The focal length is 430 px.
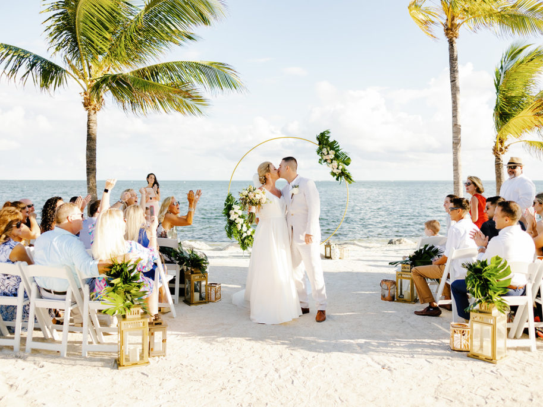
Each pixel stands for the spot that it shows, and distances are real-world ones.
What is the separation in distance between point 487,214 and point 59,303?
604 centimetres

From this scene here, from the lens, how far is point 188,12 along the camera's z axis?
9900 millimetres

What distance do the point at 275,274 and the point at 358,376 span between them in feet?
6.45

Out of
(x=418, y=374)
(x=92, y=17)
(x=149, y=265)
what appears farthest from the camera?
(x=92, y=17)

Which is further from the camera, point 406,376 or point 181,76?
point 181,76

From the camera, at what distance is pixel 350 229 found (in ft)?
99.0

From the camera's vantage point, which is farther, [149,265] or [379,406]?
[149,265]

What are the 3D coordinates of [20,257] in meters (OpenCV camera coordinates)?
(-2.78, 0.60, 4.76)

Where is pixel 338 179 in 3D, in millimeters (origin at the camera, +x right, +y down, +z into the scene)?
(995, -355, 6465)

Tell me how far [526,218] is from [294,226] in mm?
3673

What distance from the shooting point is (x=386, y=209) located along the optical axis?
158 feet

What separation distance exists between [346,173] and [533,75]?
10108 millimetres

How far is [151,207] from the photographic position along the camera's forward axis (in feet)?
26.0

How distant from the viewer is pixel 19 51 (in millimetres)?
9280

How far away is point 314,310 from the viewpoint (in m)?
6.37

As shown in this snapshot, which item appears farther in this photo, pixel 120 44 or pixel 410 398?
pixel 120 44

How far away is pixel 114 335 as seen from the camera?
5.16m

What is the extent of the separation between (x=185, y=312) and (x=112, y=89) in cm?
550

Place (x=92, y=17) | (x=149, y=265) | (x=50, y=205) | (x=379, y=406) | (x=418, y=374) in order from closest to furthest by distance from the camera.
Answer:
(x=379, y=406)
(x=418, y=374)
(x=149, y=265)
(x=50, y=205)
(x=92, y=17)

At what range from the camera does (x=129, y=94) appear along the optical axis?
9.25 meters

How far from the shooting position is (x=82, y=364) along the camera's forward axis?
4.13 metres

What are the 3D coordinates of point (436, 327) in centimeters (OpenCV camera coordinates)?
(207, 156, 545)

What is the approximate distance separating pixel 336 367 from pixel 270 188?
2681 millimetres
